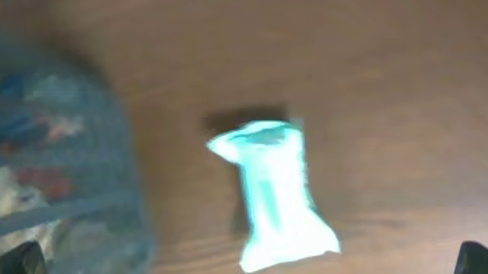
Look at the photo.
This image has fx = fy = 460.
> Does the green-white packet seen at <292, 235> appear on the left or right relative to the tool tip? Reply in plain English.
In the photo, the green-white packet seen at <292, 235> is found to the right of the gripper.
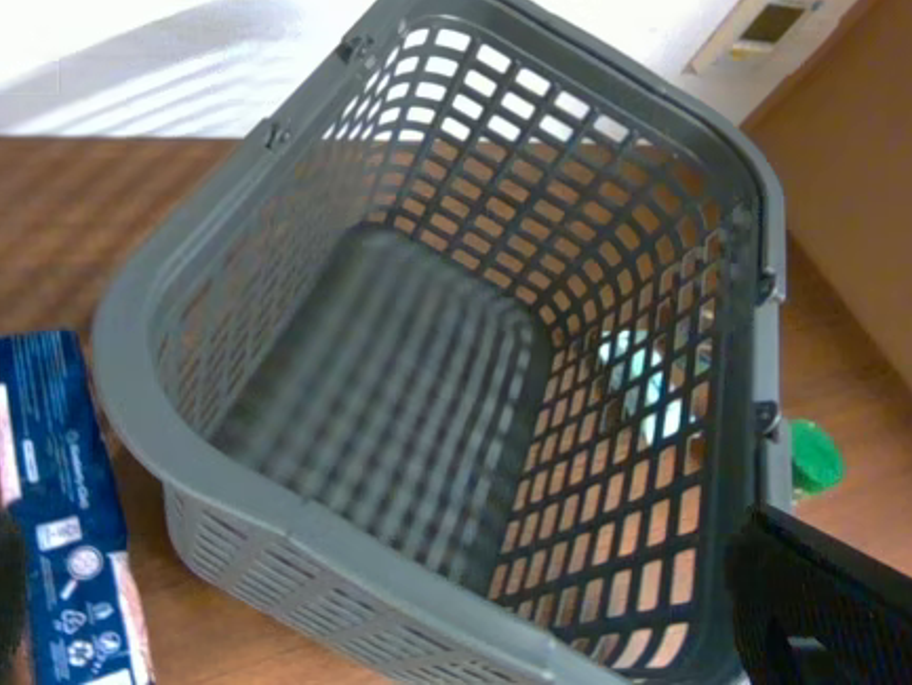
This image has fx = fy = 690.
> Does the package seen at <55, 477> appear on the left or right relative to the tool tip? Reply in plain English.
In the photo, the package seen at <55, 477> is found to the left of the gripper.
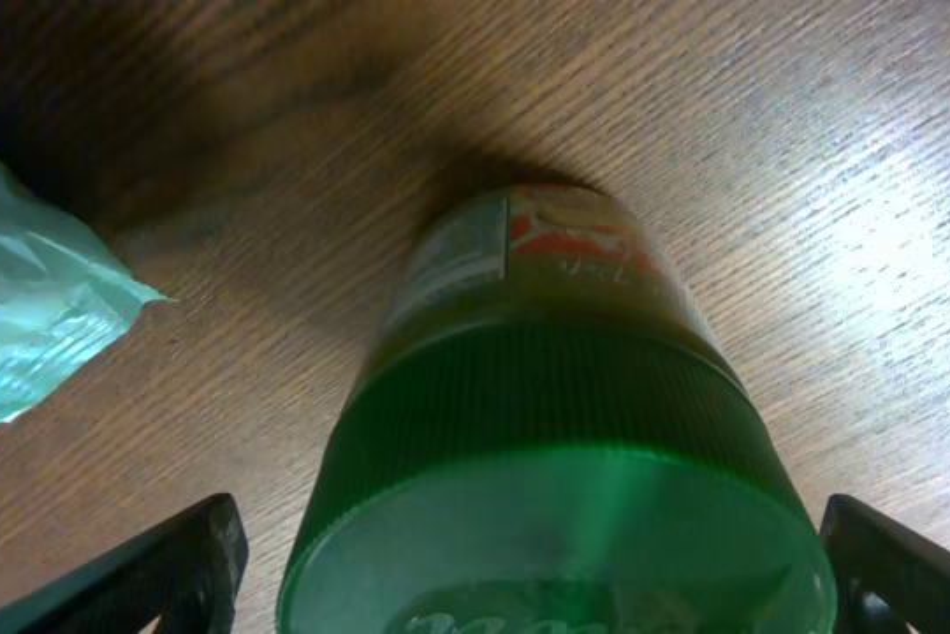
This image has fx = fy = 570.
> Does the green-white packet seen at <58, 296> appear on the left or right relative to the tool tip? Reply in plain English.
In the photo, the green-white packet seen at <58, 296> is found to the left of the gripper.
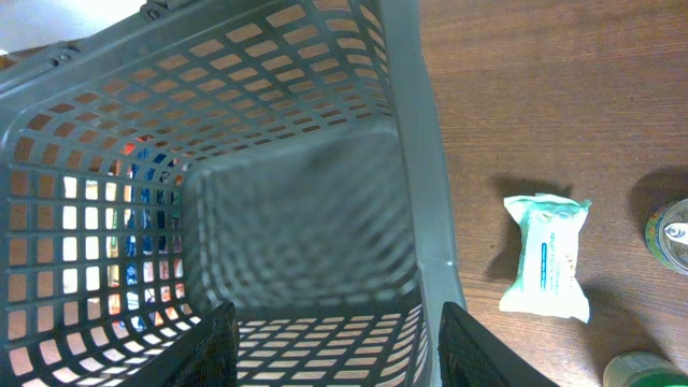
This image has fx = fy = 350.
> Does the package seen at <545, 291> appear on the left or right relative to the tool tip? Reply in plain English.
In the photo, the package seen at <545, 291> is found to the right of the gripper.
